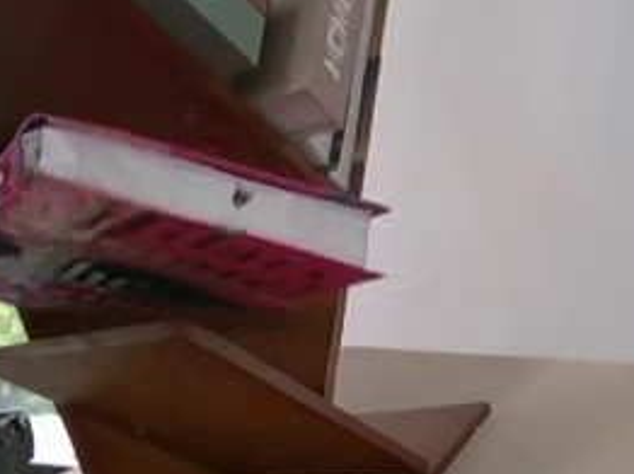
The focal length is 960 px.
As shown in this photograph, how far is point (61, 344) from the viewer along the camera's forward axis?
18.61 inches

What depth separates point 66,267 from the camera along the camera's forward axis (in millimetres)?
442

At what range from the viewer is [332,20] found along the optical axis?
50.1 cm

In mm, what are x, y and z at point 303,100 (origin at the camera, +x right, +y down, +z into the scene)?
(-7, -67, 490)

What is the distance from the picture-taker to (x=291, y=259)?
0.415 metres

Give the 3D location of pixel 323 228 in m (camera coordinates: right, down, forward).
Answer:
(0.002, -0.003, 0.411)

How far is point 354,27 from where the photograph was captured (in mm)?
526

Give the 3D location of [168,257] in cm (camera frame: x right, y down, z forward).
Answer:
(-6.5, 0.9, 41.8)

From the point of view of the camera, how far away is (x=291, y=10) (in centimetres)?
50.1

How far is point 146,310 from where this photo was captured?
499 millimetres

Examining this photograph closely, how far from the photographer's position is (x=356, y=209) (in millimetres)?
422

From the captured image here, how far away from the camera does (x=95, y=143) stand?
35.6 centimetres
